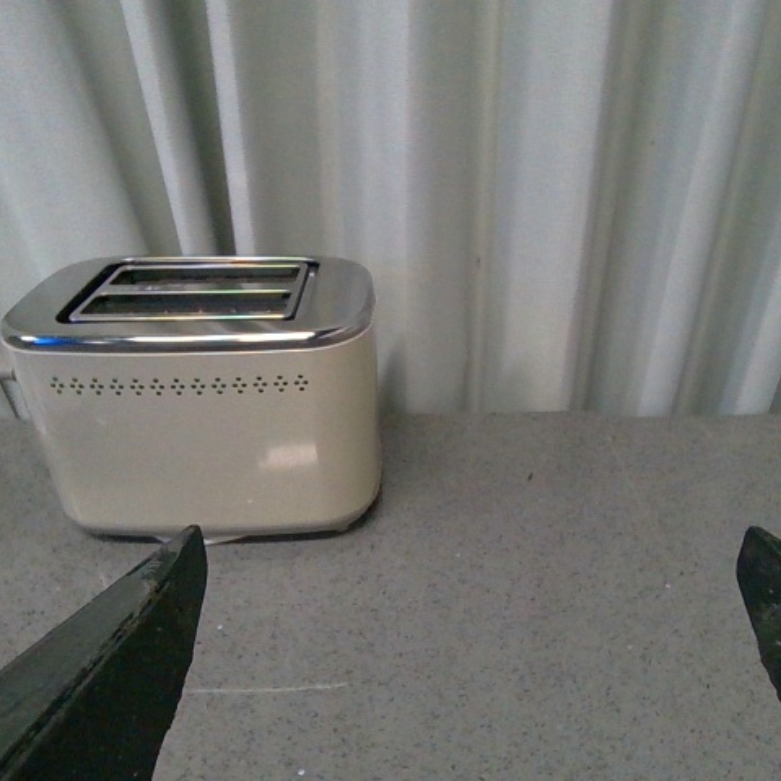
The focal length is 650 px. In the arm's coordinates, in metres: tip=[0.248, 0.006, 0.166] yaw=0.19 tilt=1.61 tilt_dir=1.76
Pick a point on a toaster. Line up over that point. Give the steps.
Toaster: pixel (202, 414)
Going straight down, the gripper lands: below the picture
Gap right in the picture ≈ -0.150 m
Gap up in the picture ≈ 0.300 m
Picture right, in the arm's axes = (cos(yaw), sin(yaw)) = (cos(0.19), sin(0.19)) = (0.982, 0.189)
Picture up, in the arm's axes = (-sin(yaw), cos(yaw)) = (-0.189, 0.982)
Move = gap right * picture right + gap up * picture up = -0.150 * (0.982, 0.189) + 0.300 * (-0.189, 0.982) = (-0.204, 0.266) m
Goal = tip + move = (0.248, 0.006) + (-0.204, 0.266) = (0.044, 0.272) m
Distance to move = sqrt((-0.204)^2 + 0.266^2) = 0.335 m
Lined up before moving (within 0.02 m)? 0.335 >= 0.02, so no
